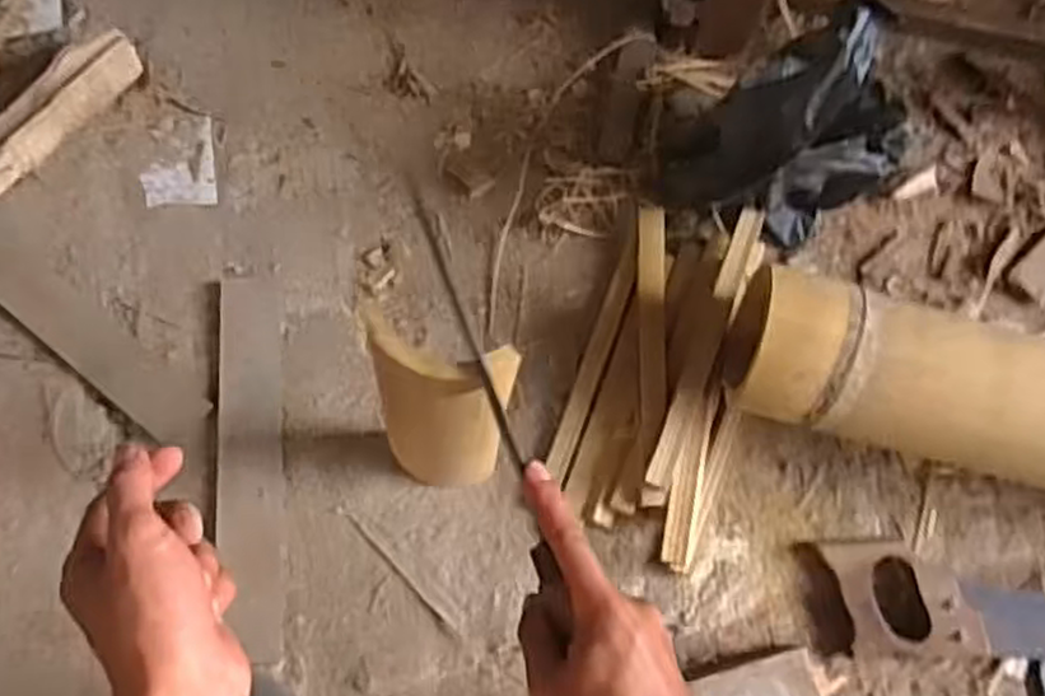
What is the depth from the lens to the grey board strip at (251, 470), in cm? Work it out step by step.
Edges: (253, 277), (251, 659)
Physical size across the view ~ 32.6 cm
Size in the image = sqrt((253 - 251)**2 + (659 - 277)**2) = 382 px
Focal length ~ 920 px
Depth = focal length * physical size / size in the image = 920 * 32.6 / 382 = 78.5 cm
